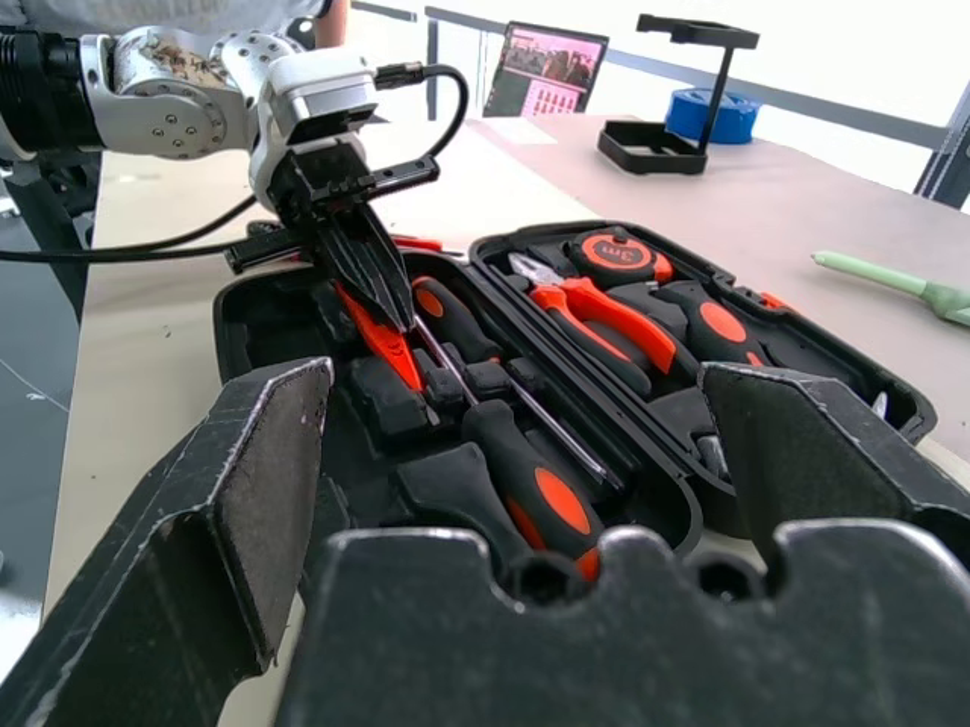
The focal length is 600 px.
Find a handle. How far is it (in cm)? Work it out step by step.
Pixel: (553, 515)
Edges: (509, 512), (556, 474)
Span in pixels = √((556 - 509)² + (512 - 474)²) = 60 px
True span ≈ 2.2 cm
Depth = focal length × true span / span in pixels = 600 × 2.2 / 60 = 22.0 cm
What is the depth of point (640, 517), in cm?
22.8
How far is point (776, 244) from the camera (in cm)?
50.4
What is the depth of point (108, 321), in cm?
33.1
